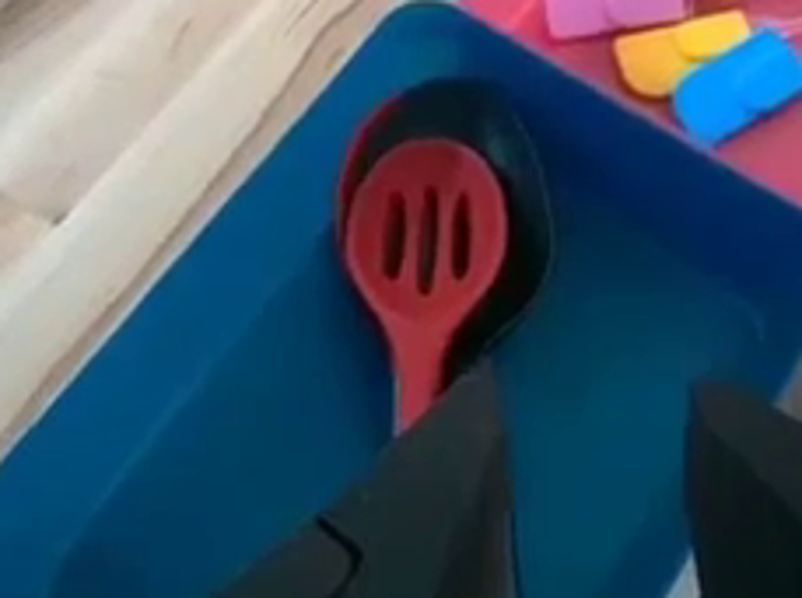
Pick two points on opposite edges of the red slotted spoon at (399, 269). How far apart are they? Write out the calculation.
Real span ≈ 5.3 cm
Opposite edges: (343, 242), (475, 306)
Apparent span = √((475 − 343)² + (306 − 242)²) = 147 px
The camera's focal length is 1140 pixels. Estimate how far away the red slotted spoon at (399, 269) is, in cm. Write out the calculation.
Distance from the camera = focal length × real span / apparent span = 1140 × 5.3 / 147 = 41.1 cm
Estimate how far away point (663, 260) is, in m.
0.442
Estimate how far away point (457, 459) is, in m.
0.085
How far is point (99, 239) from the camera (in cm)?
43.6
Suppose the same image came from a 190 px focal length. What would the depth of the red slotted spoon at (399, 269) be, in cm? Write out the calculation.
Distance from the camera = focal length × real span / apparent span = 190 × 5.3 / 147 = 6.9 cm
